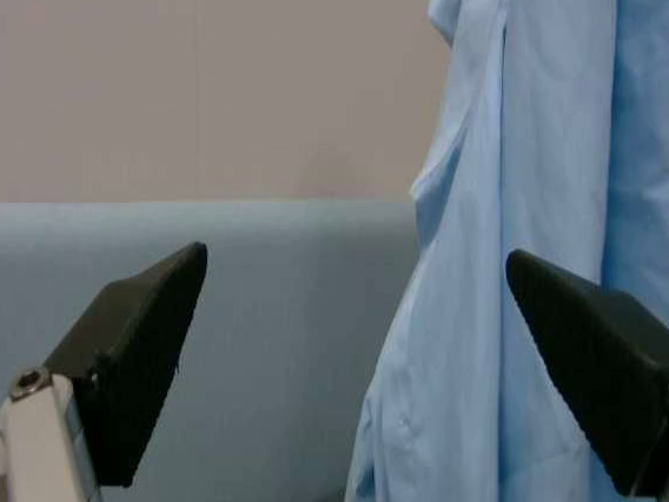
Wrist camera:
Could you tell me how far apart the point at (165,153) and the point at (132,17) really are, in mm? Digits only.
140
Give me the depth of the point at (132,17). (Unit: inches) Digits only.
20.1
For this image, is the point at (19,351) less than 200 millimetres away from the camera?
No.
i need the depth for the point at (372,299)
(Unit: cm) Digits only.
63.9
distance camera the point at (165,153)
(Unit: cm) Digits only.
55.0
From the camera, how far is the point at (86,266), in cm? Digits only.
42.9
